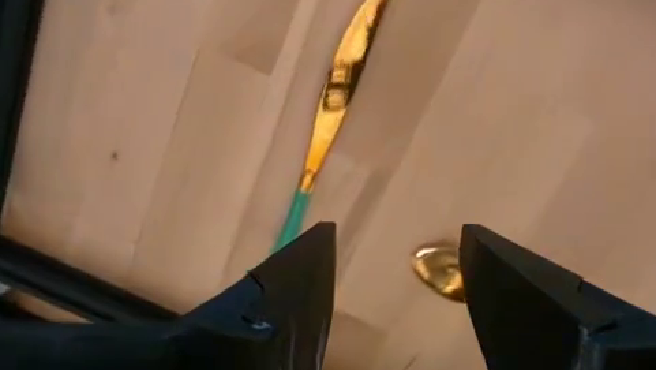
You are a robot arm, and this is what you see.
Query: What is the direct line distance between point (578, 284) and point (649, 68)?
Options: 233 millimeters | 508 millimeters | 107 millimeters
Result: 233 millimeters
Query: Point (649, 68) vs point (503, 296): how much deeper into the scene is the first?
Options: 483 millimeters | 275 millimeters | 157 millimeters | 90 millimeters
Result: 157 millimeters
Query: Tell me the distance between point (555, 174) and point (180, 280).
Options: 145 millimeters | 262 millimeters
Result: 262 millimeters
Query: From this vantage point, how far off is point (180, 280)?
Options: 2410 millimeters | 1233 millimeters | 631 millimeters | 322 millimeters
Result: 322 millimeters
